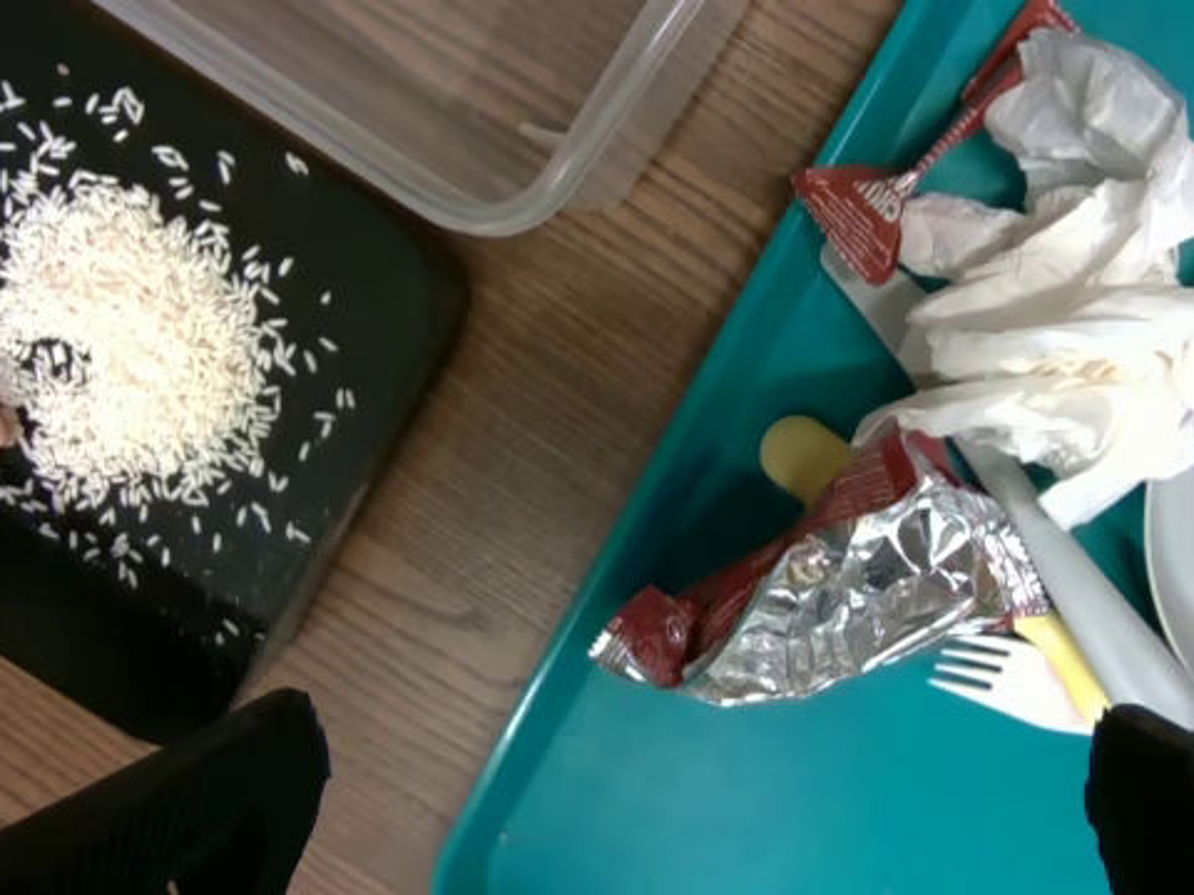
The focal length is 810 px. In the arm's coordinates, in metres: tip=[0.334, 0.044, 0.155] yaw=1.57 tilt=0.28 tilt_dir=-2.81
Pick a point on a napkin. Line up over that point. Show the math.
Napkin: pixel (1080, 274)
Where the gripper would land: (756, 466)
Offset right in the image: about 0.076 m
Offset up in the image: about 0.057 m
Image right, in the arm's axes = (cos(yaw), sin(yaw)) = (cos(1.57), sin(1.57)) = (0.001, 1.000)
Image up, in the arm's axes = (-sin(yaw), cos(yaw)) = (-1.000, 0.001)
Move = offset right * image right + offset up * image up = 0.076 * (0.001, 1.000) + 0.057 * (-1.000, 0.001) = (-0.057, 0.076) m
New position = tip + move = (0.334, 0.044) + (-0.057, 0.076) = (0.277, 0.120) m
Distance to move = sqrt((-0.057)^2 + 0.076^2) = 0.095 m
Lined up before the move (within 0.02 m)? 0.095 >= 0.02, so no
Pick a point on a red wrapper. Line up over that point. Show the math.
Red wrapper: pixel (869, 212)
Where the gripper would land: (756, 466)
Offset right in the image: about 0.028 m
Offset up in the image: about 0.072 m
Image right, in the arm's axes = (cos(yaw), sin(yaw)) = (cos(1.57), sin(1.57)) = (0.001, 1.000)
Image up, in the arm's axes = (-sin(yaw), cos(yaw)) = (-1.000, 0.001)
Move = offset right * image right + offset up * image up = 0.028 * (0.001, 1.000) + 0.072 * (-1.000, 0.001) = (-0.072, 0.028) m
New position = tip + move = (0.334, 0.044) + (-0.072, 0.028) = (0.262, 0.072) m
Distance to move = sqrt((-0.072)^2 + 0.028^2) = 0.077 m
Lined up before the move (within 0.02 m)? 0.077 >= 0.02, so no
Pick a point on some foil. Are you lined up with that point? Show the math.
Foil: pixel (869, 585)
Where the gripper would land: (756, 466)
Offset right in the image: about 0.029 m
Offset up in the image: about -0.016 m
Image right, in the arm's axes = (cos(yaw), sin(yaw)) = (cos(1.57), sin(1.57)) = (0.001, 1.000)
Image up, in the arm's axes = (-sin(yaw), cos(yaw)) = (-1.000, 0.001)
Move = offset right * image right + offset up * image up = 0.029 * (0.001, 1.000) + (-0.016) * (-1.000, 0.001) = (0.016, 0.029) m
New position = tip + move = (0.334, 0.044) + (0.016, 0.029) = (0.350, 0.073) m
Distance to move = sqrt(0.016^2 + 0.029^2) = 0.033 m
Lined up (within 0.02 m)? 0.033 >= 0.02, so no
